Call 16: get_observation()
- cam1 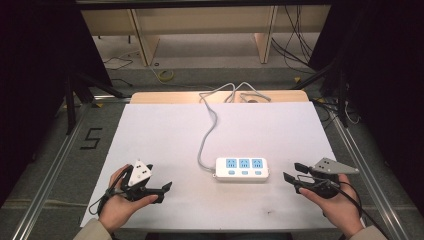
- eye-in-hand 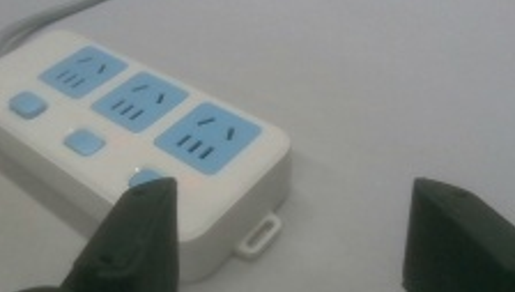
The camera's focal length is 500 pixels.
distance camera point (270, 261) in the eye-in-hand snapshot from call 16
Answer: 0.20 m.
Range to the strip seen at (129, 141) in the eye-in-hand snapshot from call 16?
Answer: 0.21 m.
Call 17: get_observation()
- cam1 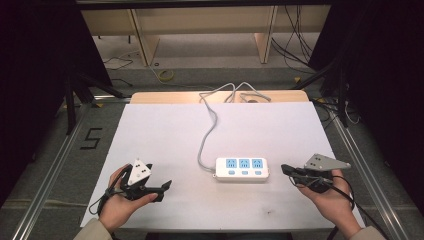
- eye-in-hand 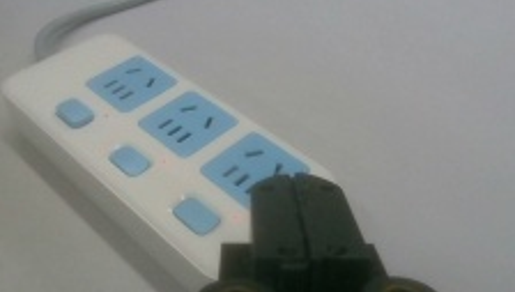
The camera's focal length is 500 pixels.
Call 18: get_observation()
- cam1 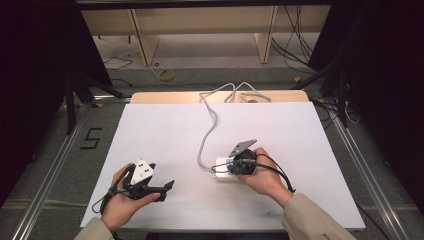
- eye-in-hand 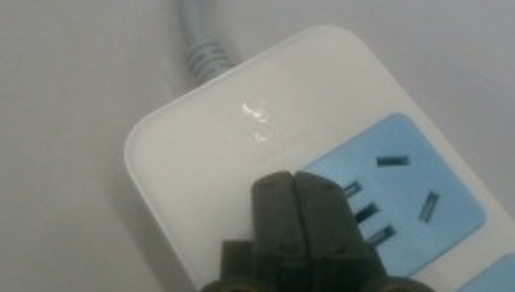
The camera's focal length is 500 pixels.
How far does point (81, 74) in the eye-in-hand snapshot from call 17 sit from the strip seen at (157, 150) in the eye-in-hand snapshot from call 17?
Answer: 0.07 m.
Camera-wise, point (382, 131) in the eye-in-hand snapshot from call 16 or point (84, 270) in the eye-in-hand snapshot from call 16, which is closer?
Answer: Point (84, 270) in the eye-in-hand snapshot from call 16.
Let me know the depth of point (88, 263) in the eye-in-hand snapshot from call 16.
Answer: 0.07 m.
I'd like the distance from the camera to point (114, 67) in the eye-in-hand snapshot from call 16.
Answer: 0.25 m.
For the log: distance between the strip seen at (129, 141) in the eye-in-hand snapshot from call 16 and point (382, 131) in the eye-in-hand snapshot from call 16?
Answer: 0.12 m.
